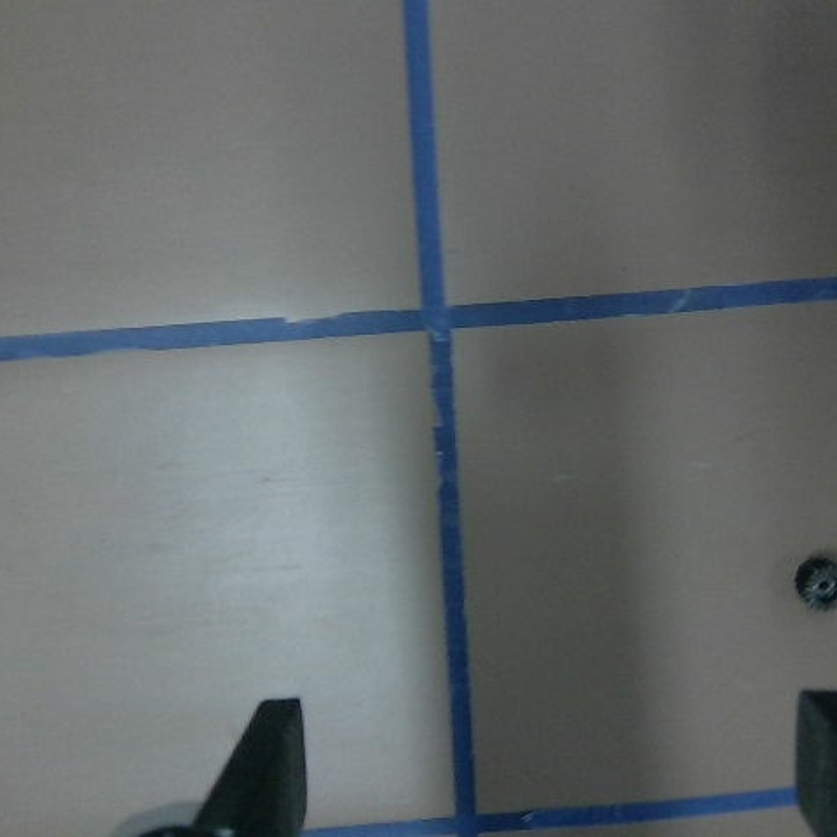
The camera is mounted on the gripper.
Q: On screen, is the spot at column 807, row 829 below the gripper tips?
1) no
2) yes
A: 2
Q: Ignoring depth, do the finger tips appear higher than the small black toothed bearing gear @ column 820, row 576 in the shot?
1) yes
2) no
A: 2
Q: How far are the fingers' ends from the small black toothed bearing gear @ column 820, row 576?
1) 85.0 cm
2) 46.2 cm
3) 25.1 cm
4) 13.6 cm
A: 3
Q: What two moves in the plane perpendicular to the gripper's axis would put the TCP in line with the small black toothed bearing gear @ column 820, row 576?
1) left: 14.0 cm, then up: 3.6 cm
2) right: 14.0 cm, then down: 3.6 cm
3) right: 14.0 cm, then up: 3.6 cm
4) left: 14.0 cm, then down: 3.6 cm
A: 2
